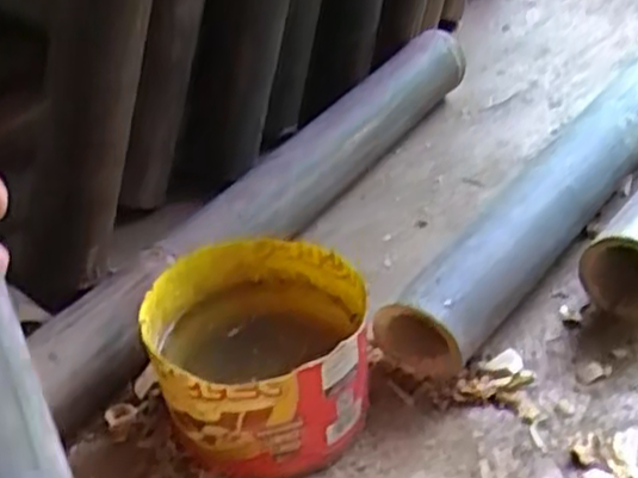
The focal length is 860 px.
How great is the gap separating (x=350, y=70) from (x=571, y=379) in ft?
1.26

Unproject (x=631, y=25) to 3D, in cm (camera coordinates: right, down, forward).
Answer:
(34.8, -23.8, 96.9)

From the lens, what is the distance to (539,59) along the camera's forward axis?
91.0 cm

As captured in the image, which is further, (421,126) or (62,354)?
(421,126)

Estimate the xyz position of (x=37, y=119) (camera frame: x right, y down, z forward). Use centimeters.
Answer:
(-26.0, -11.0, 78.3)

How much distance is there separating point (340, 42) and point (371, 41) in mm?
48

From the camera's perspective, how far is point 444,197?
0.77 m

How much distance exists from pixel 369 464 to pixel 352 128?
31.8 cm

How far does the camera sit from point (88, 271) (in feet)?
2.44

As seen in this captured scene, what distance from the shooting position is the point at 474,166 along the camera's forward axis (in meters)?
0.79

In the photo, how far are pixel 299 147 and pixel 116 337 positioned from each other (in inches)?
9.64

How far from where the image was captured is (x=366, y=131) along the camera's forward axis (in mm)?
777

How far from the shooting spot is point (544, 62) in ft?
2.96

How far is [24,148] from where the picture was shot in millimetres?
835

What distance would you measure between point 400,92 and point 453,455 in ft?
1.18

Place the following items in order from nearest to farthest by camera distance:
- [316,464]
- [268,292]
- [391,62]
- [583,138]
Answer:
[316,464]
[268,292]
[583,138]
[391,62]

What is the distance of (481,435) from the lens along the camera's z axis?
58.5cm

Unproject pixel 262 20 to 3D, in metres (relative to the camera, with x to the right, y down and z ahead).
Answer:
(-0.047, -0.181, 0.713)

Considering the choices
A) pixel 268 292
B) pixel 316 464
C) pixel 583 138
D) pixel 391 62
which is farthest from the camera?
pixel 391 62

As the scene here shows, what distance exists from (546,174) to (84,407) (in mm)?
397

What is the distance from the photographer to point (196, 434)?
0.56 meters

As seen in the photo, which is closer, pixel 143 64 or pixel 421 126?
pixel 143 64

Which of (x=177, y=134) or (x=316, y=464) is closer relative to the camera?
(x=316, y=464)
